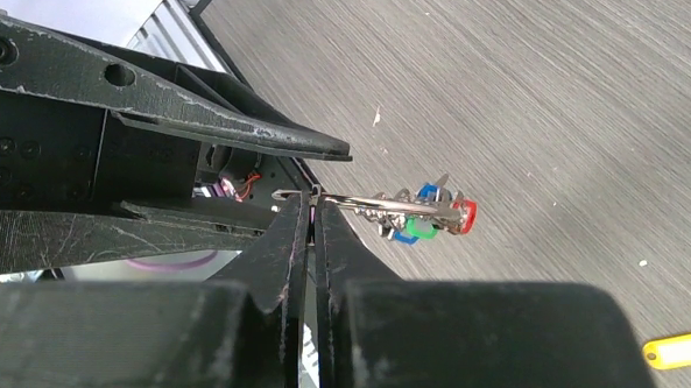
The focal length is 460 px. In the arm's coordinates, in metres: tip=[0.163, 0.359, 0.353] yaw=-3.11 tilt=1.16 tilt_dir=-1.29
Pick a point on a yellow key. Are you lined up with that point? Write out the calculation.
Yellow key: pixel (665, 353)
Going straight down, the gripper lands at: (488, 241)
Offset right in the picture: about 0.080 m
Offset up in the picture: about -0.022 m
Picture right, in the arm's axes = (cos(yaw), sin(yaw)) = (cos(-3.11), sin(-3.11)) = (-1.000, -0.032)
Picture up, in the arm's axes = (-sin(yaw), cos(yaw)) = (0.032, -1.000)
Move = offset right * picture right + offset up * picture up = 0.080 * (-1.000, -0.032) + (-0.022) * (0.032, -1.000) = (-0.081, 0.019) m
Goal = tip + move = (0.163, 0.359) + (-0.081, 0.019) = (0.082, 0.378) m
Length of the move = sqrt((-0.081)^2 + 0.019^2) = 0.083 m
Lined up (within 0.02 m)? 0.083 >= 0.02, so no
